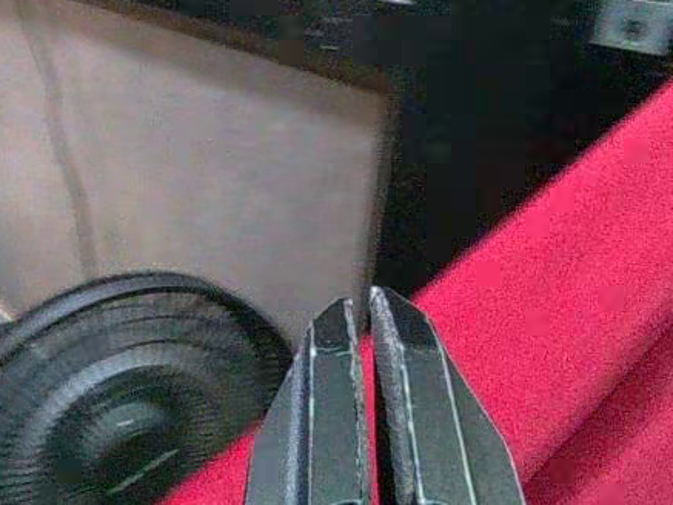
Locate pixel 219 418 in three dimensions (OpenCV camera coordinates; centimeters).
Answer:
(-10.2, 14.4, 54.3)

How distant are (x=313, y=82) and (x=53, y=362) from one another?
30.3 cm

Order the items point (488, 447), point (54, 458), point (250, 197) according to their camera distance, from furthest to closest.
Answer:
point (250, 197) > point (54, 458) > point (488, 447)

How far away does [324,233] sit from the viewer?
1.886ft

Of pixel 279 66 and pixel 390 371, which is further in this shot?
pixel 279 66

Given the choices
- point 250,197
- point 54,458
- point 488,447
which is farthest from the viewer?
point 250,197

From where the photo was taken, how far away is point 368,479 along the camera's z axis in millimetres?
75

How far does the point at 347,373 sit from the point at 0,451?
1.540 ft

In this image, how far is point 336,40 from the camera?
474 millimetres

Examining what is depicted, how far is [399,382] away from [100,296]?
0.432 metres

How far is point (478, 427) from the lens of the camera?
7.7 cm

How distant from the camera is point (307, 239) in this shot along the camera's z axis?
59.4 cm

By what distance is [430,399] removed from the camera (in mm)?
79

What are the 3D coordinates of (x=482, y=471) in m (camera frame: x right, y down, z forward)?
(0.016, 0.025, 0.072)

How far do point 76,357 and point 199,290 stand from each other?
0.108 meters

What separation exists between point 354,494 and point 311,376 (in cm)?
1.8

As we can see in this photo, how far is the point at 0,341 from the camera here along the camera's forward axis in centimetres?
44.7

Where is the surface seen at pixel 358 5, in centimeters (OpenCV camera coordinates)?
(1.5, -17.4, 44.1)

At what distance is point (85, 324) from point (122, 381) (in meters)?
0.055

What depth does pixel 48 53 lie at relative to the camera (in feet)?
2.678

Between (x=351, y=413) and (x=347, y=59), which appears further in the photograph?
(x=347, y=59)

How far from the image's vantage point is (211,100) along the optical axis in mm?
633

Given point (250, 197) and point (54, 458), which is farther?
point (250, 197)
